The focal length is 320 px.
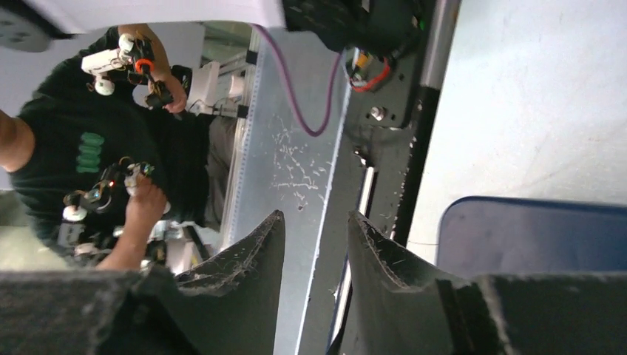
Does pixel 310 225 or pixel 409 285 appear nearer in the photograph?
pixel 409 285

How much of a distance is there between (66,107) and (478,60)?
3.426 feet

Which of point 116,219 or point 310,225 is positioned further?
point 116,219

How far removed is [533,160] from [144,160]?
101.0cm

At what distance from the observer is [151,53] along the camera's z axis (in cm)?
77.8

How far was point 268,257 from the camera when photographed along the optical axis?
0.335 ft

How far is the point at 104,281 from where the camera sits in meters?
0.035

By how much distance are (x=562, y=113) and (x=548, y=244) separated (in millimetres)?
105

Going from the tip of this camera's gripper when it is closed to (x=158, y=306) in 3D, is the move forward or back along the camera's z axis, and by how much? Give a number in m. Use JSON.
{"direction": "back", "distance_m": 0.108}

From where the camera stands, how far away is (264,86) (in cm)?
65.2

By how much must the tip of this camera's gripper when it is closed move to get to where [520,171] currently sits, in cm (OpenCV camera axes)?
(14.4, -2.2, 7.2)

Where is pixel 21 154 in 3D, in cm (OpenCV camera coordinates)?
(-77.0, -6.2, 82.2)

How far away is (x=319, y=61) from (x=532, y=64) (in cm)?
30.6

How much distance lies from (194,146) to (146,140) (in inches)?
5.53

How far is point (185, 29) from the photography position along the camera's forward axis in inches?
70.23

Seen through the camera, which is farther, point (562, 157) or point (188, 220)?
point (188, 220)

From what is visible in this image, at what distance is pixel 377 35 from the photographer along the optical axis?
0.936 ft

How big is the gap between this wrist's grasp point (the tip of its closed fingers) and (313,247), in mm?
295

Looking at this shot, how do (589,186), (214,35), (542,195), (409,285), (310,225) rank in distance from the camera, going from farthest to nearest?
(214,35) > (310,225) > (542,195) > (589,186) > (409,285)

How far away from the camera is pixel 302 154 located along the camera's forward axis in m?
0.484

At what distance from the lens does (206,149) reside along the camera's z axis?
3.340 ft

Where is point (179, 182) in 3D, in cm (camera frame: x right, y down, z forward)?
(-43.1, 1.4, 99.8)

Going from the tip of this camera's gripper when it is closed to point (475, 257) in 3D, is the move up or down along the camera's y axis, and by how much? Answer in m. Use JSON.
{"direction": "down", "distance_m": 0.026}

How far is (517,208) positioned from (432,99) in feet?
0.540

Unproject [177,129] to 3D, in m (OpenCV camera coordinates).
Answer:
(-0.441, -0.155, 1.011)

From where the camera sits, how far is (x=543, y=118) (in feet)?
0.695

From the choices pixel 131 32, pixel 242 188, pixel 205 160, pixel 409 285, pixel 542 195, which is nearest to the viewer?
pixel 409 285
